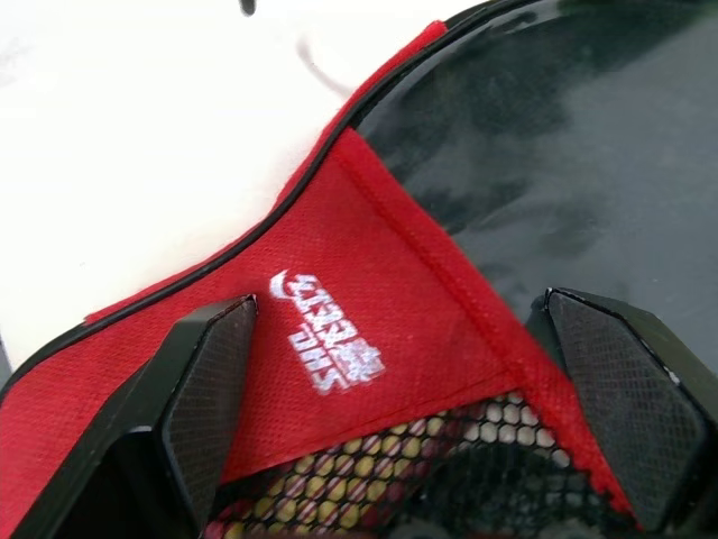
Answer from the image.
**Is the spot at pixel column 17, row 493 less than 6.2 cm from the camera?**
no

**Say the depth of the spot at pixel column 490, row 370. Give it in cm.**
9.5 cm

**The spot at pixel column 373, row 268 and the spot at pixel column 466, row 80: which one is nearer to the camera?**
the spot at pixel column 373, row 268

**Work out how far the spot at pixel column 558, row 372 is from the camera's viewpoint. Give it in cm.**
8.8 cm

